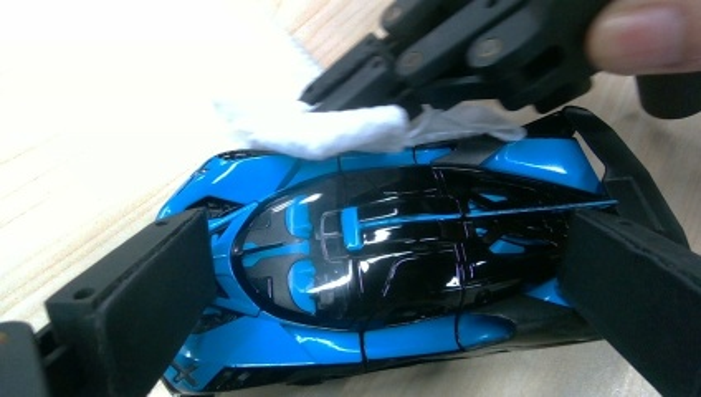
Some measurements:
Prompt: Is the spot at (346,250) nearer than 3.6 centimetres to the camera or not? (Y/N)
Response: N

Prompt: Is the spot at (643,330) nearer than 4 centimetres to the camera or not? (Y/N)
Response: N

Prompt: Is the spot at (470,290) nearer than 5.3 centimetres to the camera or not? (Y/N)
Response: N

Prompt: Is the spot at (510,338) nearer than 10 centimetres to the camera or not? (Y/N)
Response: Y

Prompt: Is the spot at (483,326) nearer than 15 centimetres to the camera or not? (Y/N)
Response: Y

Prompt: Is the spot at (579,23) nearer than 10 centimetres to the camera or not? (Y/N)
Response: Y

